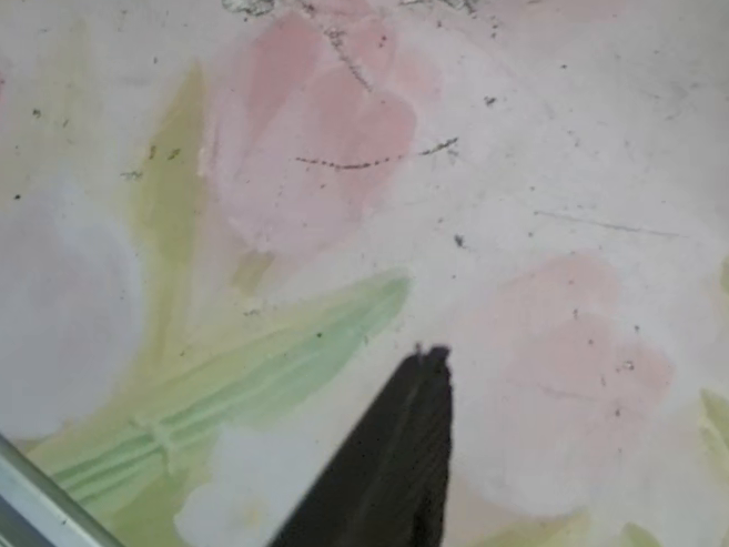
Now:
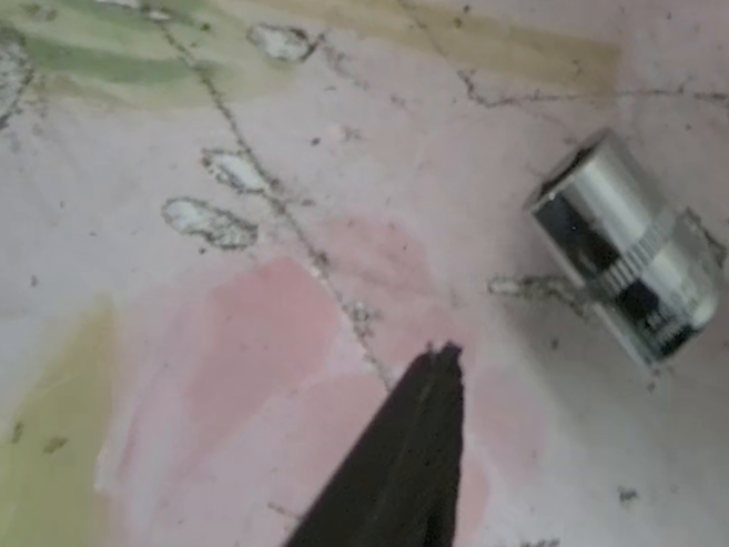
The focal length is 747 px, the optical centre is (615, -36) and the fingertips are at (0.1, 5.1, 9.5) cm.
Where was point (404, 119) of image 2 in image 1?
out of view
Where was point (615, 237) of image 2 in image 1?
out of view
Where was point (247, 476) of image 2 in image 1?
[283, 144]
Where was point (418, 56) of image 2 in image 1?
out of view
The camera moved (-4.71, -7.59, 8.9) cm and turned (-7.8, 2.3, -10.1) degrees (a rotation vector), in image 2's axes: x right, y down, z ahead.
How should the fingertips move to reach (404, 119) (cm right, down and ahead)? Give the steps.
Same point in image 1: out of view, so can't triangulate
Depth ~ 11.5 cm
Right of the camera ~ -3.2 cm
Down from the camera ~ 2.2 cm
From the fingertips = (right, down, depth) - fingertips = (-3.2, 2.2, 11.5) - (0.1, 5.1, 9.5) = (-3.3, -2.9, 2.0) cm
Between the fingers? no
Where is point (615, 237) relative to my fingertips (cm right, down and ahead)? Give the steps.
Same point in image 1: out of view, so can't triangulate
Depth ~ 9.7 cm
Right of the camera ~ 0.0 cm
Down from the camera ~ 3.3 cm
From the fingertips = (right, down, depth) - fingertips = (0.0, 3.3, 9.7) - (0.1, 5.1, 9.5) = (-0.1, -1.8, 0.2) cm
Between the fingers? maybe
